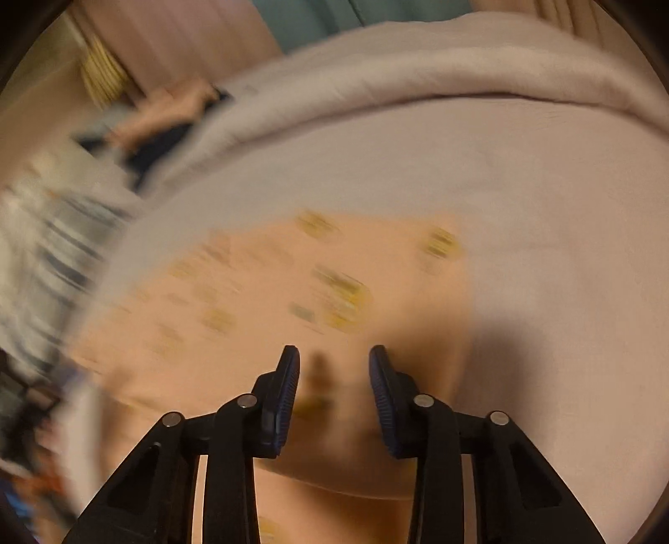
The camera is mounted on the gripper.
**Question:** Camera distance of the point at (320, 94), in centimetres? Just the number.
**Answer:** 29.3

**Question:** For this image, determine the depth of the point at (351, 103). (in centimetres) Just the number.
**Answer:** 29.0

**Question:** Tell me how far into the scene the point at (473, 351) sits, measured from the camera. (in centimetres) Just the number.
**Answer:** 11.2

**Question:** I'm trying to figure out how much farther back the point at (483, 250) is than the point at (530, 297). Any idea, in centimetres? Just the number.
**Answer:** 2.7

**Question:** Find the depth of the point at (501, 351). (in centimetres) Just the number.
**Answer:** 10.5

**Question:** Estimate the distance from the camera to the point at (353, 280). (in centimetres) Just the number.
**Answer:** 15.9

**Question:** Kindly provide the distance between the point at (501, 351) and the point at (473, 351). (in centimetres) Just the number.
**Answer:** 1.5

